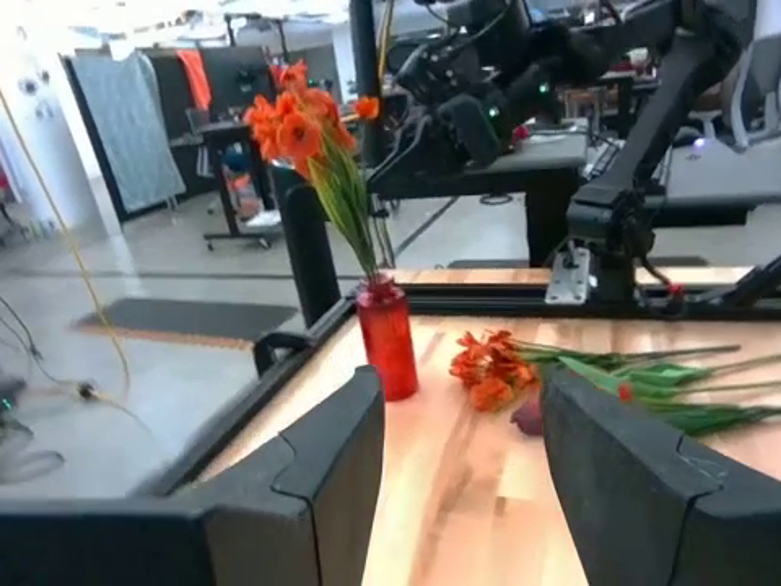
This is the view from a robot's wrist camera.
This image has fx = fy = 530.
The lateral and vertical move bringing the gripper in line with the orange flower at (298, 131) is 0.101 meters to the left and 0.038 meters up.
With the gripper as reference, the red vase sits to the left.
Projected onto the approach axis, the distance from the fingertips to the orange flower at (298, 131) comes to 0.324 meters.
Along the gripper's pointing direction, the red vase lies ahead of the fingertips by 0.402 meters.
